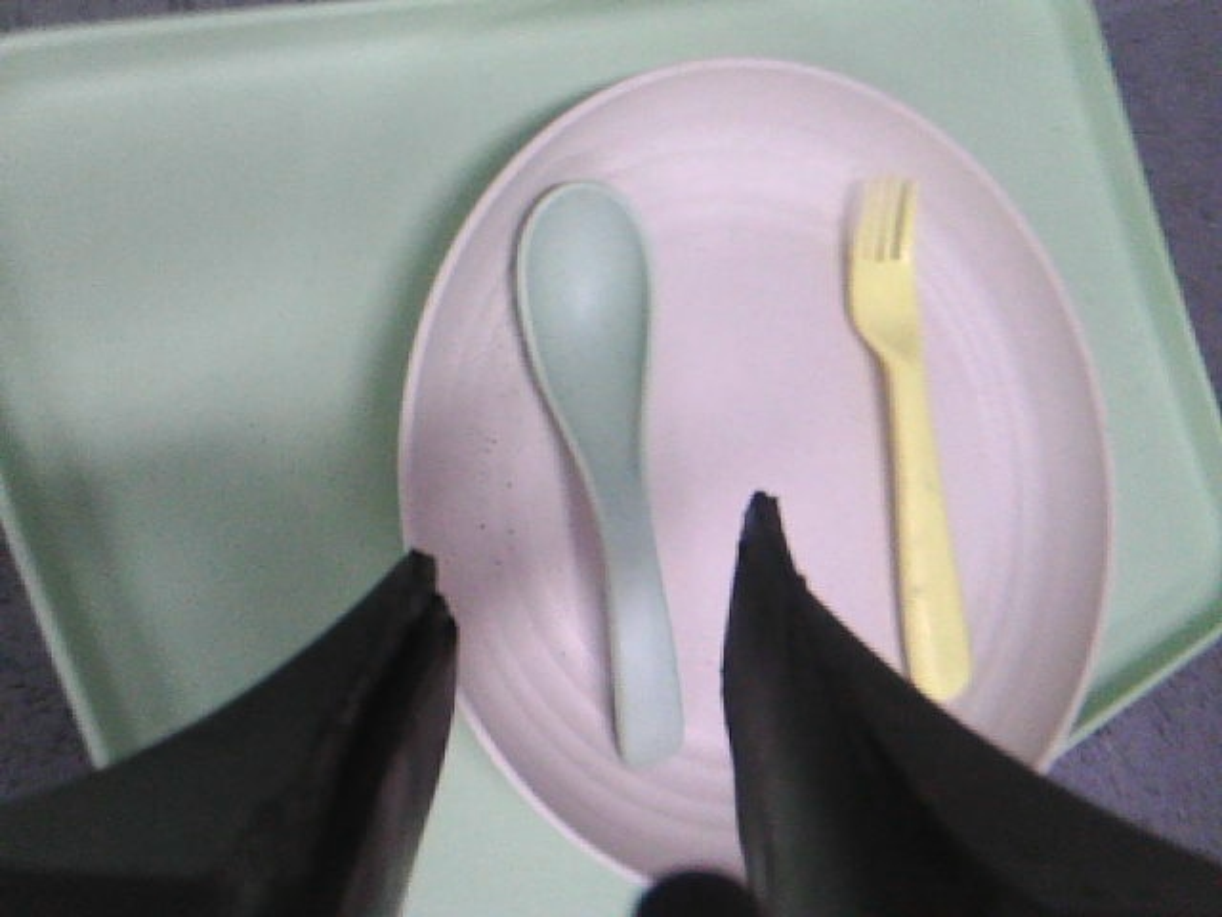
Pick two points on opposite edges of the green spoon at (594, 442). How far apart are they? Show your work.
Actual size ≈ 14.5 cm
Opposite edges: (575, 184), (617, 746)
Size in the image = √((617 − 575)² + (746 − 184)²) = 564 px
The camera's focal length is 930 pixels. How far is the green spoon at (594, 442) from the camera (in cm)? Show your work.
Distance from the camera = focal length × actual size ÷ size in the image = 930 × 14.5 ÷ 564 = 23.9 cm
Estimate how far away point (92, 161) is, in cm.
20.8
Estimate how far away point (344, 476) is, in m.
0.223
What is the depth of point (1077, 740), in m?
0.308
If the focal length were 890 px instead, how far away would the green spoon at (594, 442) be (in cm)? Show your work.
Distance from the camera = focal length × actual size ÷ size in the image = 890 × 14.5 ÷ 564 = 22.9 cm
